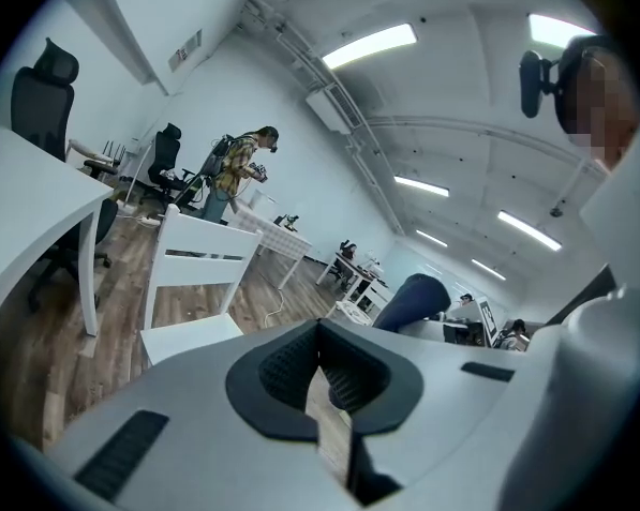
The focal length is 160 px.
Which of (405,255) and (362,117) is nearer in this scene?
(362,117)

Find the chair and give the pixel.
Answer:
(196, 286)

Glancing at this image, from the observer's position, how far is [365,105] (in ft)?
7.507

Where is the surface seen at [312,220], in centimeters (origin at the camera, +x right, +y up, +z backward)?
(-18.1, 85.5, -383.3)

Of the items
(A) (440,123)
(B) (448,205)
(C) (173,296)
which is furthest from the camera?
(B) (448,205)

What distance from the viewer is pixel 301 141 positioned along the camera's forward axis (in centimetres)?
275.1

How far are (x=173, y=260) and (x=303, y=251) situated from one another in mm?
1615

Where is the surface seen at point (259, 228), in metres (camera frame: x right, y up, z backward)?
(-0.569, 0.251, -1.463)

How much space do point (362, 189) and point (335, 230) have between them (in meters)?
1.458

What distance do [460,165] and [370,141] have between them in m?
1.993

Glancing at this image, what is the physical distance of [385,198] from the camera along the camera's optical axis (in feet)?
13.805

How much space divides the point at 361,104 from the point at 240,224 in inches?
124.08

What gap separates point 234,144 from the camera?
3.954 ft

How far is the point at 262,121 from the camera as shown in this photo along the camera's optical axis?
2.170 metres

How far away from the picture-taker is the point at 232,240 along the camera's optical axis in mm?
506

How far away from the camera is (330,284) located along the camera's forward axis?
3734 mm

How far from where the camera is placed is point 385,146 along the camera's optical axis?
3.285m

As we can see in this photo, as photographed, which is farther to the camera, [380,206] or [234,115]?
[380,206]
